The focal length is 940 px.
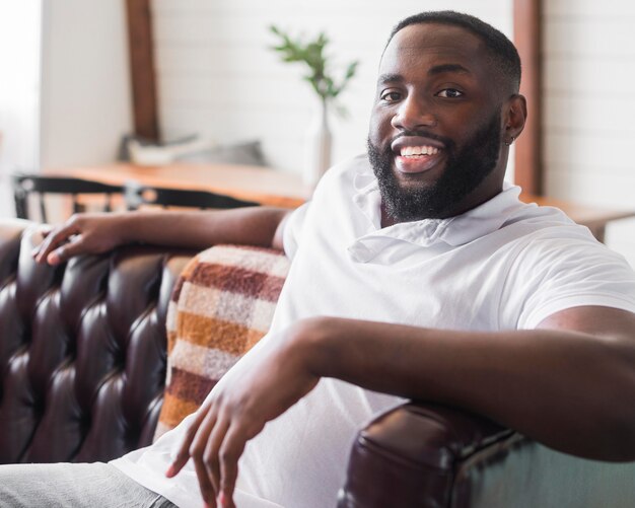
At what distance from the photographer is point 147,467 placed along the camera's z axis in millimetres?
1479

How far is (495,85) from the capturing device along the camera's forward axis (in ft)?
4.76

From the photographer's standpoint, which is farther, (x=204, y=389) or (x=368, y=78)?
(x=368, y=78)

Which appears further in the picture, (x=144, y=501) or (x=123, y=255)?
(x=123, y=255)

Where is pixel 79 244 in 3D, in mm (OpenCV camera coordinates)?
(-491, -19, 1946)

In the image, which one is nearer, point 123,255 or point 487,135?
point 487,135

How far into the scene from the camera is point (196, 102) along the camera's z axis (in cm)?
478

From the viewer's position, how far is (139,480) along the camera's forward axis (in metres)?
1.46

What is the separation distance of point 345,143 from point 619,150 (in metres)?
1.24

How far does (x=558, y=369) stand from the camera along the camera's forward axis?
1.04m

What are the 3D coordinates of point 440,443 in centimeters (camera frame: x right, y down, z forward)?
(13, 20, 101)

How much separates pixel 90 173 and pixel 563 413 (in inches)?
142

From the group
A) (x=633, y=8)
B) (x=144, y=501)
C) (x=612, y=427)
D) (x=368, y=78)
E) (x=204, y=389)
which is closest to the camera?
(x=612, y=427)

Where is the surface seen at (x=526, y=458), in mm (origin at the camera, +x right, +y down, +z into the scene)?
(244, 239, 1099)

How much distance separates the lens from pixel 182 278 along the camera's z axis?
181cm

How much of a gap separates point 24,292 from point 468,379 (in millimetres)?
1264

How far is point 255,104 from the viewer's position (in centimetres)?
455

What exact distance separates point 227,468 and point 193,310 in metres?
0.70

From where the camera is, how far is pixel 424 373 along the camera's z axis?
1.07m

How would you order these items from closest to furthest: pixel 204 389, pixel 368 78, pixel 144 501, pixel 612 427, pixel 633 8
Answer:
pixel 612 427 → pixel 144 501 → pixel 204 389 → pixel 633 8 → pixel 368 78

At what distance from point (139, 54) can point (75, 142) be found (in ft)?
1.90

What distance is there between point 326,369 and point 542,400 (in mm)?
248

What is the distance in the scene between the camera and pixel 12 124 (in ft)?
14.9
